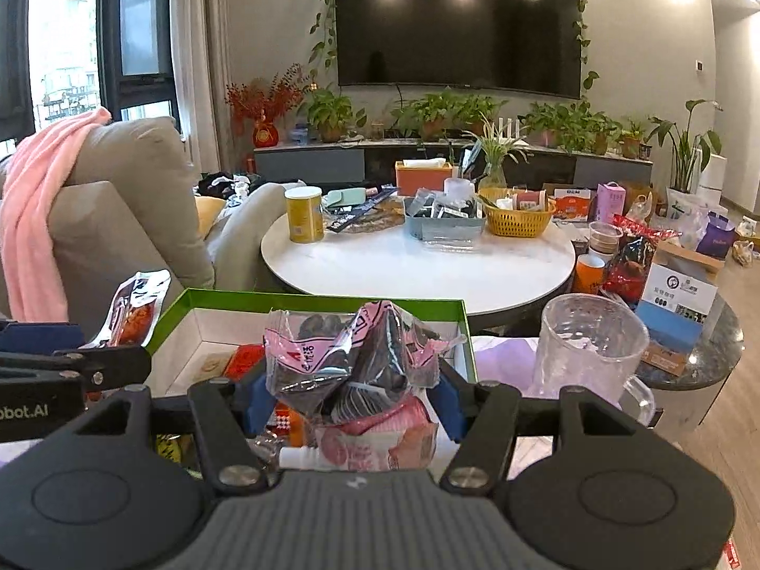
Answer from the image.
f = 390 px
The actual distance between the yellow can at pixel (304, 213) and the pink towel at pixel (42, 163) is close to 22.3 in.
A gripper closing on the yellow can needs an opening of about 3.1 in.
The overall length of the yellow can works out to 5.1 in.
